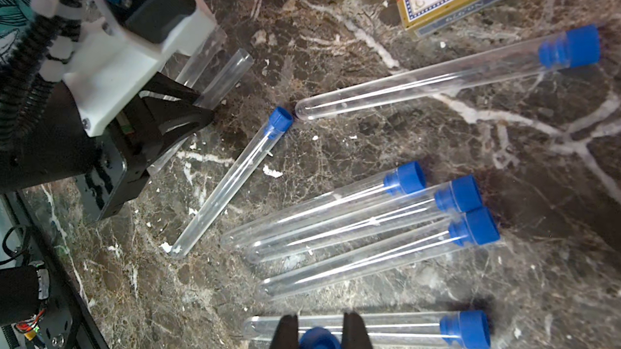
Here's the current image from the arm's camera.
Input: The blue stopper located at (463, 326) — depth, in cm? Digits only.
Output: 15.2
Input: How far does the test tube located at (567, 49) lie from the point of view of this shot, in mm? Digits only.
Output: 141
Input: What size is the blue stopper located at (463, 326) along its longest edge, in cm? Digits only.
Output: 2.1
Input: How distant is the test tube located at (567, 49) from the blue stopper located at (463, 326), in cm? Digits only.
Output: 12.5
